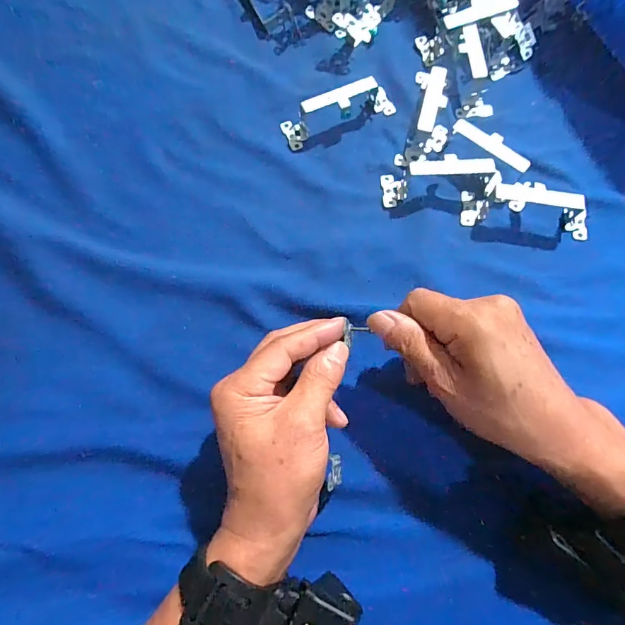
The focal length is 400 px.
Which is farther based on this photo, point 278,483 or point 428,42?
point 428,42

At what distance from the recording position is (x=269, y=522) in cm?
21.7

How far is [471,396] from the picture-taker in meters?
0.230

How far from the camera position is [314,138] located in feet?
1.224

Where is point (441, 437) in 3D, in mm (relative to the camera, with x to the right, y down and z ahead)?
(91, 88, 286)

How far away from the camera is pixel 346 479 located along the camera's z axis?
284 millimetres

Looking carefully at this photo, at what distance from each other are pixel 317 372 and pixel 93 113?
1.110 ft

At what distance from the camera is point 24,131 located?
37.6cm

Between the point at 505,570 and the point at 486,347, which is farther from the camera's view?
the point at 505,570

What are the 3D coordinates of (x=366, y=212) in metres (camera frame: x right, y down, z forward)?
(0.047, -0.087, 0.352)

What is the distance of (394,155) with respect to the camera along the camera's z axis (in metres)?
0.369

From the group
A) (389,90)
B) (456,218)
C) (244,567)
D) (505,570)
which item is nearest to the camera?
(244,567)

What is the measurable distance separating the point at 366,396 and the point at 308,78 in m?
0.309

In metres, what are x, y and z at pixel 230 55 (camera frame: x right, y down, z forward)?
(-0.083, -0.259, 0.408)

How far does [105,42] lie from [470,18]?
14.21 inches

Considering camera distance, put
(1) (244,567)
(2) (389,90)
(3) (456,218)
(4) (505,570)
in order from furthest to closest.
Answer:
(2) (389,90)
(3) (456,218)
(4) (505,570)
(1) (244,567)

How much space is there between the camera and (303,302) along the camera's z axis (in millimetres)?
323

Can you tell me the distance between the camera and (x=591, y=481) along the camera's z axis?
0.219 metres

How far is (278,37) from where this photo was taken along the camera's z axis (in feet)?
1.352

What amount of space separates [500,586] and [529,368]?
0.153m

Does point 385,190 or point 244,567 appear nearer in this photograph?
point 244,567

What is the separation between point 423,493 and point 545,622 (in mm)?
103

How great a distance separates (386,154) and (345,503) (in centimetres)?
29.4
